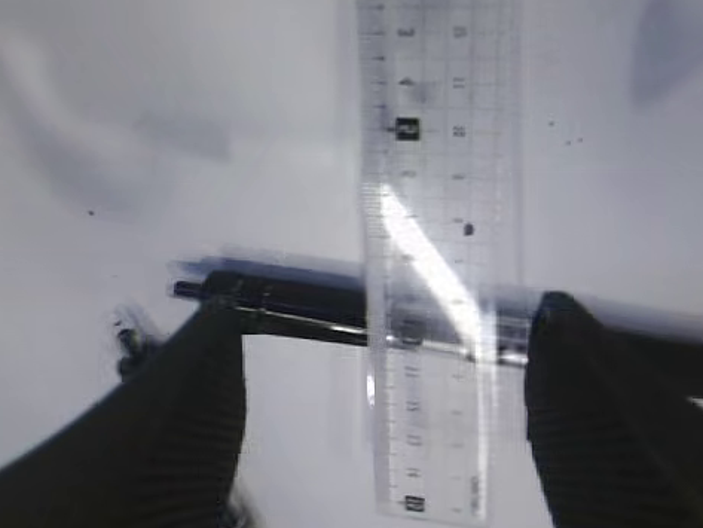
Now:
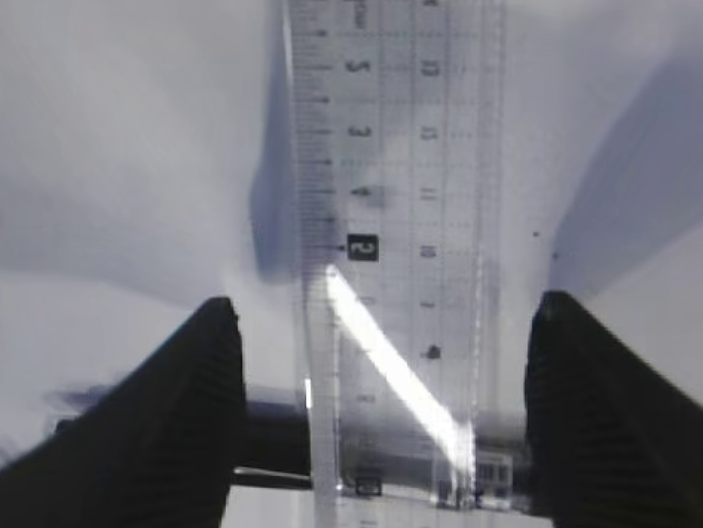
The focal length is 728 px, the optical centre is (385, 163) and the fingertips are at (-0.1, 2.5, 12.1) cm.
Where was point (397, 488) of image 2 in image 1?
[435, 342]
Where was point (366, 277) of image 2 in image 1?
[410, 154]
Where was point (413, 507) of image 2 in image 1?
[448, 358]
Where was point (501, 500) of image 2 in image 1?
[521, 354]
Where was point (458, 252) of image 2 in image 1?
[483, 132]
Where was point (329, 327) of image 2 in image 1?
[381, 197]
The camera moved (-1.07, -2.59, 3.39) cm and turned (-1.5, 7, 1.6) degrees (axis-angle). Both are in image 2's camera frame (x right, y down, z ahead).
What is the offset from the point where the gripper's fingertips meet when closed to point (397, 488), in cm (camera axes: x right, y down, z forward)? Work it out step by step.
Same point in image 1: (435, 342)
Lens distortion: small
Without the rotation = (435, 342) rotated by (1.5, -7, -1.6) degrees = (351, 321)
Disparity in y = 321 - 488 = -167 px
Pixels from centre = 321 - 163 = 158 px
Depth = (focal length * move down - pixels from centre * move ahead) / disparity = (728 * (-2.59) - 158 * 3.39) / (-167) = (-1885.52 - 535.62) / (-167) = -2421.14 / (-167) = 14.5 cm
Right of the camera = (x - centre x) * depth / focal length = (397 - 385) * 14.5 / 728 = 0.2 cm
Down from the camera = (y - centre y) * depth / focal length = (488 - 163) * 14.5 / 728 = 6.5 cm
From the fingertips = (right, down, depth) - fingertips = (0.2, 6.5, 14.5) - (-0.1, 2.5, 12.1) = (0.3, 4.0, 2.4) cm
Between the fingers? no
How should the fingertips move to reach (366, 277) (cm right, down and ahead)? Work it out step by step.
Same point in image 1: (410, 154)
Lens distortion: small
Without the rotation = (410, 154) rotated by (1.5, -7, -1.6) degrees = (320, 135)
Disparity in y = 135 - 277 = -142 px
Pixels from centre = 135 - 163 = -28 px
Depth = (focal length * move down - pixels from centre * move ahead) / disparity = (728 * (-2.59) - (-28) * 3.39) / (-142) = (-1885.52 - (-94.92)) / (-142) = -1790.6 / (-142) = 12.6 cm
Right of the camera = (x - centre x) * depth / focal length = (366 - 385) * 12.6 / 728 = -0.3 cm
Down from the camera = (y - centre y) * depth / focal length = (277 - 163) * 12.6 / 728 = 2.0 cm
From the fingertips = (right, down, depth) - fingertips = (-0.3, 2.0, 12.6) - (-0.1, 2.5, 12.1) = (-0.2, -0.5, 0.5) cm
Between the fingers? maybe
